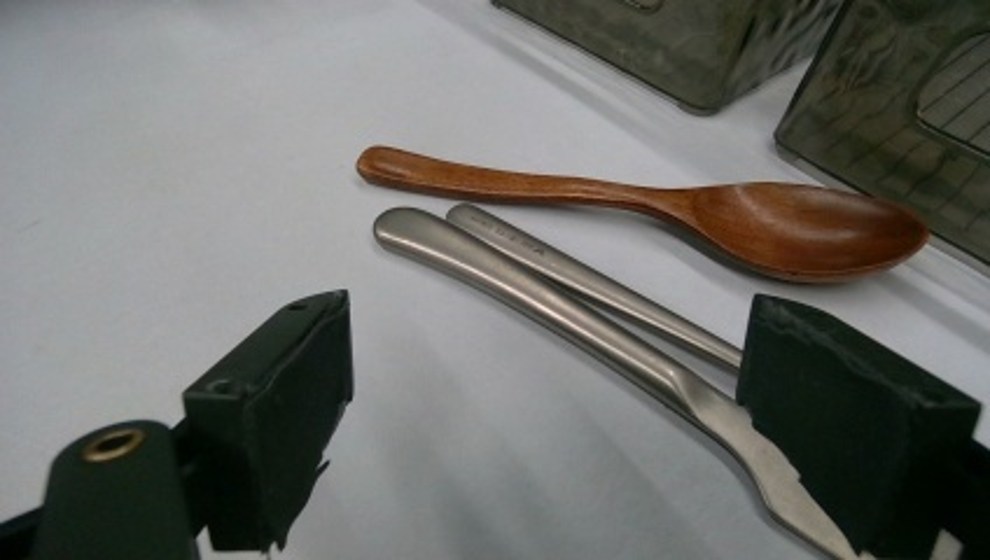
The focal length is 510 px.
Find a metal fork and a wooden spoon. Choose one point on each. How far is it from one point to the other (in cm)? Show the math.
Metal fork: at (594, 285), depth ≈ 15.3 cm
Wooden spoon: at (654, 211), depth ≈ 16.7 cm
Offset in the image plane ≈ 3.3 cm
Depth offset = 16.7 − 15.3 = 1.4 cm
Distance = √(offset in the image plane² + depth offset²) = √(3.3² + 1.4²) = 3.6 cm
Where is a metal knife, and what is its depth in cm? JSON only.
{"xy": [584, 316], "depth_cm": 14.6}
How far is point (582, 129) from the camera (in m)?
0.207
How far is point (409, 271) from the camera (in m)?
0.162
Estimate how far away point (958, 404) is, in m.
0.055
